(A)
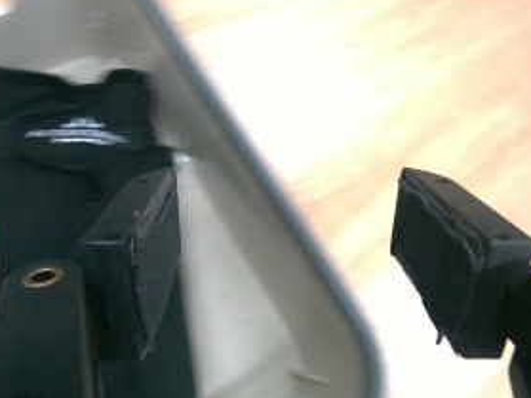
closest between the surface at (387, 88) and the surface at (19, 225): The surface at (19, 225).
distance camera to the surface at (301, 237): 16.9 centimeters.
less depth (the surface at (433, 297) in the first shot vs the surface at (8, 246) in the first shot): The surface at (433, 297) in the first shot.
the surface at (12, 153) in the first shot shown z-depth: 24.3 centimeters.
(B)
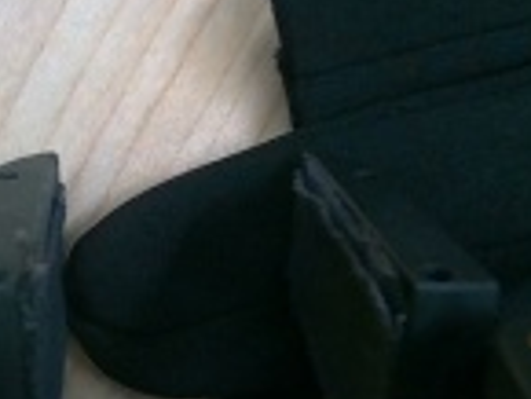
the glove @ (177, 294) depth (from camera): 9.4 centimeters.
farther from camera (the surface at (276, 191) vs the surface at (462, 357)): The surface at (276, 191).
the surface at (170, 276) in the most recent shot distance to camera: 9.3 centimeters.
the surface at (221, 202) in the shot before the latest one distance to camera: 26.2 centimeters.
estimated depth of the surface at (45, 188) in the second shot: 8.9 centimeters.
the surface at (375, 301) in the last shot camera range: 7.6 centimeters.
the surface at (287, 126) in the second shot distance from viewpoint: 12.1 centimeters.
